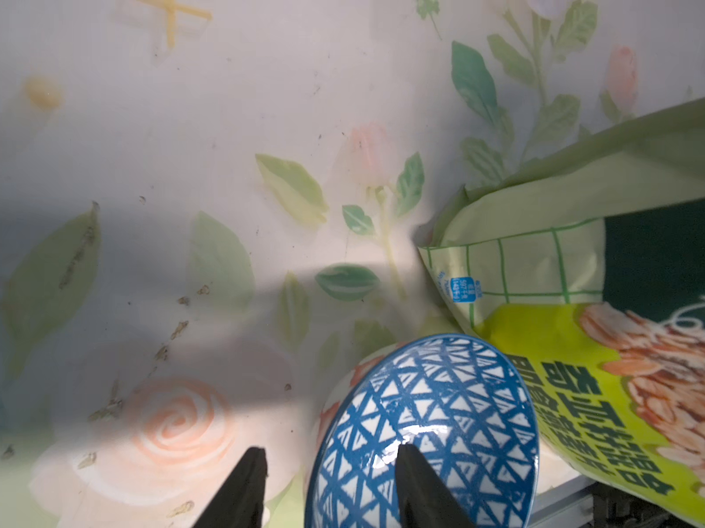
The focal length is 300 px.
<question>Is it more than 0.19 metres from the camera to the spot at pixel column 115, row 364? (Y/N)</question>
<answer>N</answer>
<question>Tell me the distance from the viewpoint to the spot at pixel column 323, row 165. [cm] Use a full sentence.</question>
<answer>Seen from the camera, the spot at pixel column 323, row 165 lies at a depth of 16.0 centimetres.</answer>
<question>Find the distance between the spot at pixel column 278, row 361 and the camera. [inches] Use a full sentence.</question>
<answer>The estimated depth of the spot at pixel column 278, row 361 from the camera is 5.9 inches.</answer>
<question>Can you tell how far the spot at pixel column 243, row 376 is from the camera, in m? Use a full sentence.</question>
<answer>The spot at pixel column 243, row 376 sits 0.141 metres from the camera.</answer>
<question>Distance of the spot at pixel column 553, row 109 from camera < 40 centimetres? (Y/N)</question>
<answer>Y</answer>
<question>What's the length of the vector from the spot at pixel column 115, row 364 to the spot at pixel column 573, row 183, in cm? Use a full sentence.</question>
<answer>The spot at pixel column 115, row 364 and the spot at pixel column 573, row 183 sit about 20.3 centimetres from each other.</answer>
